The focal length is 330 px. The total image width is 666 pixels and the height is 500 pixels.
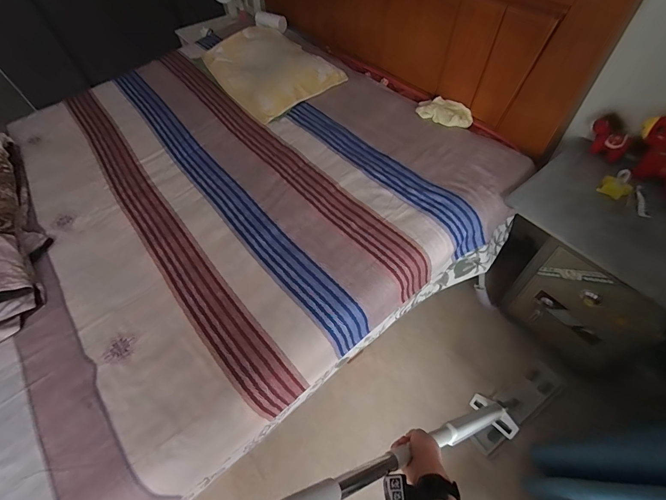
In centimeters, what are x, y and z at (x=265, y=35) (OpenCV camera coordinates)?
(-30.6, -97.0, 151.5)

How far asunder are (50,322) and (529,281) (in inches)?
57.82

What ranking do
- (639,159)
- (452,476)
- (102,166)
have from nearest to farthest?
(639,159), (452,476), (102,166)

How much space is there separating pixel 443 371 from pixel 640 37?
122.0cm

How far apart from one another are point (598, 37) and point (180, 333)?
1385 millimetres

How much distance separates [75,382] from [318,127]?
1118mm

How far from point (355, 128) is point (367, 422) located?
3.741ft

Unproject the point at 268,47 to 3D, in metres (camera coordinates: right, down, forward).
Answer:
(-0.278, -0.879, 1.451)

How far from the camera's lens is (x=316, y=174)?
3.846 ft

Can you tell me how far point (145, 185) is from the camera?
3.986ft

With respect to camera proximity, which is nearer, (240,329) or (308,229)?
(240,329)

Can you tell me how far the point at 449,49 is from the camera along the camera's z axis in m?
1.254

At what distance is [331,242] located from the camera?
1.005 m

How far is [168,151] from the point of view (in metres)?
1.312

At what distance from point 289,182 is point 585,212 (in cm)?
91.7

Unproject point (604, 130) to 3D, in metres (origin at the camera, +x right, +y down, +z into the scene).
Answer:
(0.835, -0.368, 1.030)

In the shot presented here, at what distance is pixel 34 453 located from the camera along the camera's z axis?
0.745m

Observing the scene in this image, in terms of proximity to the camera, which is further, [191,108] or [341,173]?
[191,108]

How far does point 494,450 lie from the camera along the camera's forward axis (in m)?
1.127

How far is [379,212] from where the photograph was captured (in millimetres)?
1047

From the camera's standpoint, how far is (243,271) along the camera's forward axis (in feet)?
3.208

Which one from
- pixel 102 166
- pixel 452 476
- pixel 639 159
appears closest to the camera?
pixel 639 159

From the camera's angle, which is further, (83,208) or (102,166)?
(102,166)
